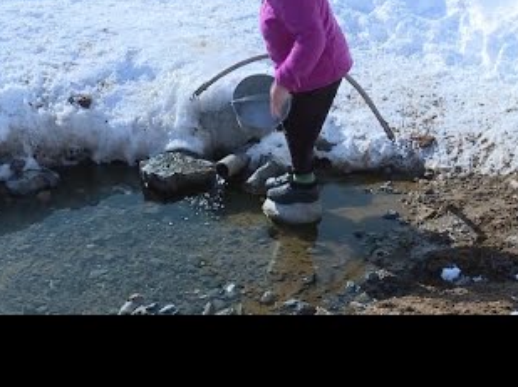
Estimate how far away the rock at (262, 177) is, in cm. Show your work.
Edge pixels: (247, 191), (279, 162)
Real span ≈ 37.1 cm
Span in pixels = sqrt((279 - 247)^2 + (191 - 162)^2) = 43 px
Focal length ≈ 800 px
Distance from the camera = focal length * real span / span in pixels = 800 * 37.1 / 43 = 690.2 cm
